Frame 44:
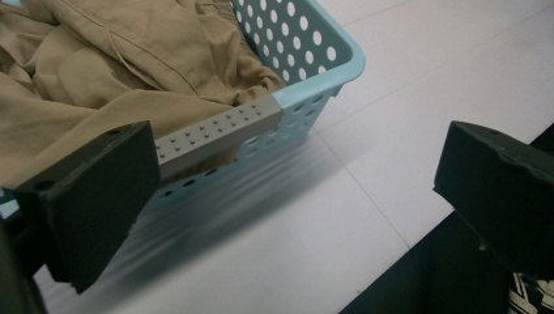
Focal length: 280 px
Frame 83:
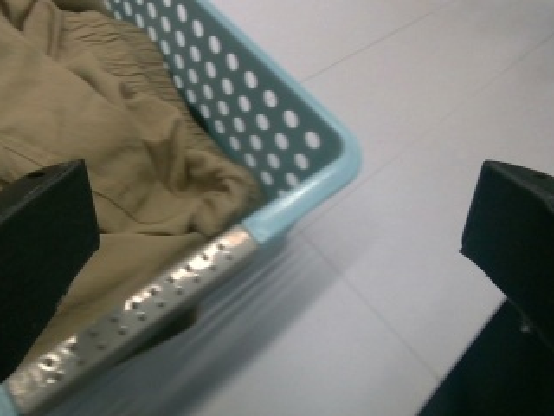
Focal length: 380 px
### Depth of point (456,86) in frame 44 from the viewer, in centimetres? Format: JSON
{"value_cm": 28.0}

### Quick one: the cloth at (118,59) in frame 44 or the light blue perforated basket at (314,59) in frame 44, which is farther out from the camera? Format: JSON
{"value": "light blue perforated basket"}

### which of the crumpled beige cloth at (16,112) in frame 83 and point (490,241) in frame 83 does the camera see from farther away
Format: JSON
{"value": "crumpled beige cloth at (16,112) in frame 83"}

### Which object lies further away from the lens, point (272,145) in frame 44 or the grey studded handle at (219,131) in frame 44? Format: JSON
{"value": "point (272,145) in frame 44"}

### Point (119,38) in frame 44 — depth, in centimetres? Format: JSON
{"value_cm": 14.7}

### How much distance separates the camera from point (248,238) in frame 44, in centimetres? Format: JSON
{"value_cm": 17.9}

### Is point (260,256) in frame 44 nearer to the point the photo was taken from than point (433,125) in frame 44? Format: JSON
{"value": true}

